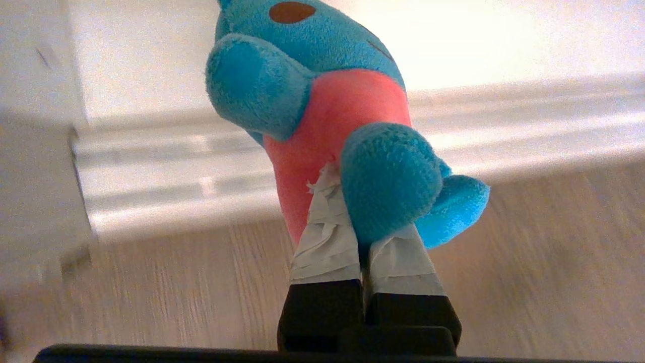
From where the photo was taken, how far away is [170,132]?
0.296 meters

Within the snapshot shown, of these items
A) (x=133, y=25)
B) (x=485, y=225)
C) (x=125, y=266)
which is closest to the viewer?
(x=133, y=25)

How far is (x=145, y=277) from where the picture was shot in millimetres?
361

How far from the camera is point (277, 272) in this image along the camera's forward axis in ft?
1.306

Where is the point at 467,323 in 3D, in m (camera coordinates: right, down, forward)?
(0.211, 0.200, 0.473)

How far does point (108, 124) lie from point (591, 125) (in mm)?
564

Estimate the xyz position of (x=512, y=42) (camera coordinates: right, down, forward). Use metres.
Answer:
(0.223, -0.169, 0.380)

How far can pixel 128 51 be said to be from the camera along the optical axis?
280 millimetres

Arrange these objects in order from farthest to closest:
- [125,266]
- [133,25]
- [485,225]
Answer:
[485,225] > [125,266] > [133,25]

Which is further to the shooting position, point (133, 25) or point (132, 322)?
point (132, 322)

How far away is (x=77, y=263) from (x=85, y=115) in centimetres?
16.9

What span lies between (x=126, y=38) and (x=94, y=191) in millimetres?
136

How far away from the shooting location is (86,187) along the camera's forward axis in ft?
0.921

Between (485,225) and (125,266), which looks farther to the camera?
(485,225)

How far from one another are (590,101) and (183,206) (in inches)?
20.20

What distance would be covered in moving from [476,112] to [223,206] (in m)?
0.300

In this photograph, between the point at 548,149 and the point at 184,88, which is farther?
the point at 548,149

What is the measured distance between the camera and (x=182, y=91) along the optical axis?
293 millimetres

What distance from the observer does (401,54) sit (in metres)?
0.344

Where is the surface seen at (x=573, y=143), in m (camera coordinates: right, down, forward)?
(0.329, -0.056, 0.425)

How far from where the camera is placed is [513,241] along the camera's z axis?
48.8 cm

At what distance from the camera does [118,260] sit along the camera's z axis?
353 mm

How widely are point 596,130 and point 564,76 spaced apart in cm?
9.4
